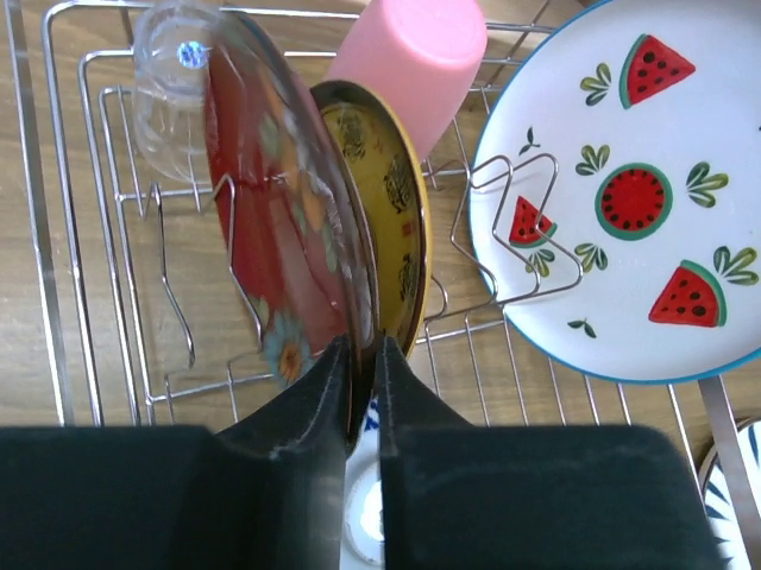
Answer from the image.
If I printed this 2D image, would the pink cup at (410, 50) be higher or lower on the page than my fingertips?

The pink cup at (410, 50) is higher in the 2D image.

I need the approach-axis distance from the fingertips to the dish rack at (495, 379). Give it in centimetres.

The along-axis distance from the fingertips to the dish rack at (495, 379) works out to 8.4 cm.

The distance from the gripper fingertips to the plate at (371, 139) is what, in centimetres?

The plate at (371, 139) sits 8.8 cm from the gripper's fingertips.

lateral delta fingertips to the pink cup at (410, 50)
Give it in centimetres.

To line the gripper up with the pink cup at (410, 50), it needs to move 1.9 cm to the right.

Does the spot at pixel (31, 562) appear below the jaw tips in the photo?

Yes.

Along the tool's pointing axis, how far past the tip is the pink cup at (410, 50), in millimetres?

In the gripper's forward direction, the gap from the tips to the pink cup at (410, 50) measures 124 mm.

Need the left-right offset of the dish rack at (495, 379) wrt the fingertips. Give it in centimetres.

The side-to-side move that centers the gripper on the dish rack at (495, 379) is 8.7 cm to the right.

